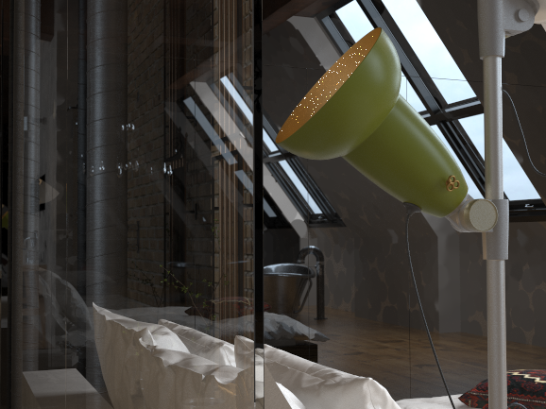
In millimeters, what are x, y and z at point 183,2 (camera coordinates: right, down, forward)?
(-109, -249, 1036)

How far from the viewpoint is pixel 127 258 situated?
4.48ft

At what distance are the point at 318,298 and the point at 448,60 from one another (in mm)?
1706

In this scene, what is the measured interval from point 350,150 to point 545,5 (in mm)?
330

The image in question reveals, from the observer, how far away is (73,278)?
6.49 ft

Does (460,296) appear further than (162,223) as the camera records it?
Yes

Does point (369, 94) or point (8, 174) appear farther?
point (8, 174)

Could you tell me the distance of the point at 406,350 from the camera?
16.5ft

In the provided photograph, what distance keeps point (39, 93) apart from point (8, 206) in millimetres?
1592

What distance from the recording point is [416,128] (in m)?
0.96

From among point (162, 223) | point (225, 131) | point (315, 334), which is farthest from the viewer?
point (315, 334)

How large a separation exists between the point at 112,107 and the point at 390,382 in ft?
12.5

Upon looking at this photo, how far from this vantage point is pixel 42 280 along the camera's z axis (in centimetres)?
265

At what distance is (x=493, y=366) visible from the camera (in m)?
1.02

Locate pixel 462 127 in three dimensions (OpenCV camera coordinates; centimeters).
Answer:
(119, -49, 522)

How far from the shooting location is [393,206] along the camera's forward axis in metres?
5.03

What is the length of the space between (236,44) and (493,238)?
41cm

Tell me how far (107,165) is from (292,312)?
332 centimetres

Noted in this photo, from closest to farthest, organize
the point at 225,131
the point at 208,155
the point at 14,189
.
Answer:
the point at 225,131 → the point at 208,155 → the point at 14,189

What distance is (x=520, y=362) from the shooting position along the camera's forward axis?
5309mm

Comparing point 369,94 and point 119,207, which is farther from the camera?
point 119,207

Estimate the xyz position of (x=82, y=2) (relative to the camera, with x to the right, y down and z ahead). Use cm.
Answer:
(-42, -45, 187)

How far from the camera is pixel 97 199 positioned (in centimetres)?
165
